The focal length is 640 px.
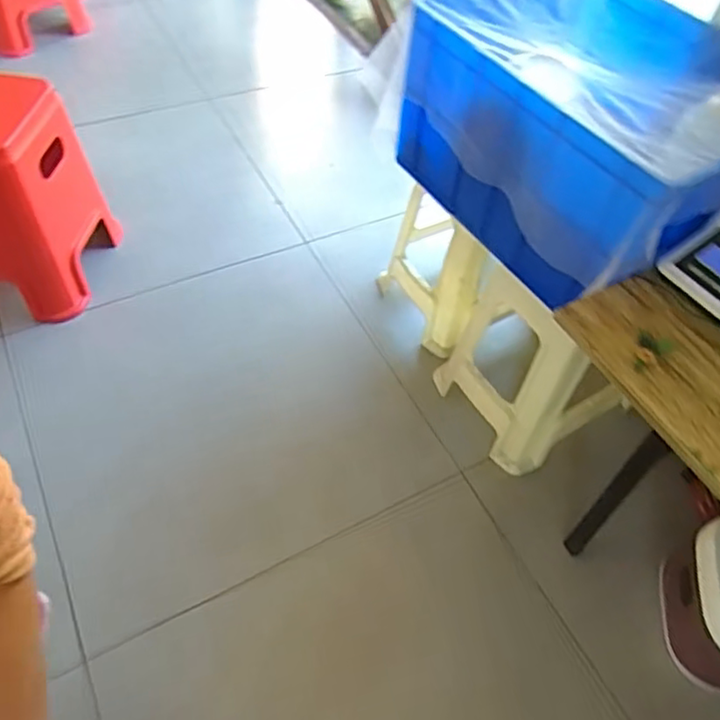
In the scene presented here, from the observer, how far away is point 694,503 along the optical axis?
1418 mm

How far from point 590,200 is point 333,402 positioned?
0.79 metres

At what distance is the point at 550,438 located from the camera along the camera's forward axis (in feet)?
4.43

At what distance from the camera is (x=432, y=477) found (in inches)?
54.68

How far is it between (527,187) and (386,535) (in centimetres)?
73.4

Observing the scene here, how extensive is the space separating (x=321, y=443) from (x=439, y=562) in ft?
1.17

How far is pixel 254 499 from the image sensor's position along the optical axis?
1.37 m

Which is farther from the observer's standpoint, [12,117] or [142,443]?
[142,443]

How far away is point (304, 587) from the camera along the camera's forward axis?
4.139ft

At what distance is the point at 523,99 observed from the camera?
0.95 meters

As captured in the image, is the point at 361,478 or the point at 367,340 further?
the point at 367,340

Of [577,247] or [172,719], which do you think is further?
[172,719]

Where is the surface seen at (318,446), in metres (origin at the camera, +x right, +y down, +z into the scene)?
(-0.093, 0.191, 1.449)

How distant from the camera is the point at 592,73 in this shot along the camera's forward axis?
1.12 metres

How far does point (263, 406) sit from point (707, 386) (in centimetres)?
97.1

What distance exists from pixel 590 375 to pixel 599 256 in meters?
0.48

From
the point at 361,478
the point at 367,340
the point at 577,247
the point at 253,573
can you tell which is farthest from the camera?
the point at 367,340

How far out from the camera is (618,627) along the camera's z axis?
4.065ft

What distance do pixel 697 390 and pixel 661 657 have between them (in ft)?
2.08

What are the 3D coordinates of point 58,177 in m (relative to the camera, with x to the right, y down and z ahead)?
(-0.658, -0.401, 1.392)

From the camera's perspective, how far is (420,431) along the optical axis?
1.45 metres

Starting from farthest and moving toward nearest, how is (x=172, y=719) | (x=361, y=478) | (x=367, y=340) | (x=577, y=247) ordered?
(x=367, y=340)
(x=361, y=478)
(x=172, y=719)
(x=577, y=247)

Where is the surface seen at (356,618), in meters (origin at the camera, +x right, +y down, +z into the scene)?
(-0.006, 0.494, 1.262)
